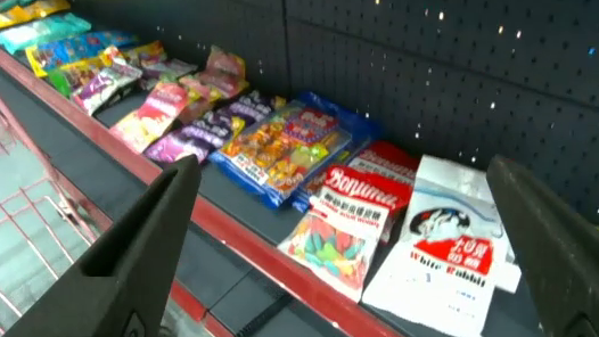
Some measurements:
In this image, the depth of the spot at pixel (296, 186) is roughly 21.7in.
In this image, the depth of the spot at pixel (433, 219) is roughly 18.3in.
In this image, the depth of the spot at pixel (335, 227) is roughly 19.4in.
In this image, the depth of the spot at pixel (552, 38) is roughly 16.7in.
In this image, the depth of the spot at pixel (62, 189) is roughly 40.9in.
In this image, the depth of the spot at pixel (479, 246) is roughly 17.2in.
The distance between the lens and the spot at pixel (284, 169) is 22.6in.
